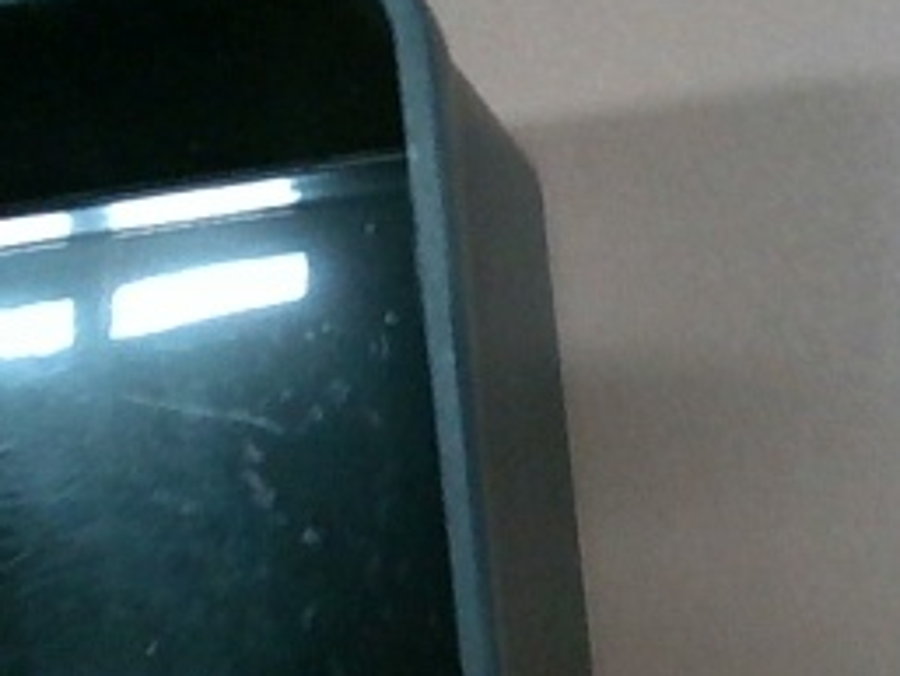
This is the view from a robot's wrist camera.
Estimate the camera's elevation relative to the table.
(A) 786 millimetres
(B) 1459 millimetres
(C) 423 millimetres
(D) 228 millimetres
(D)

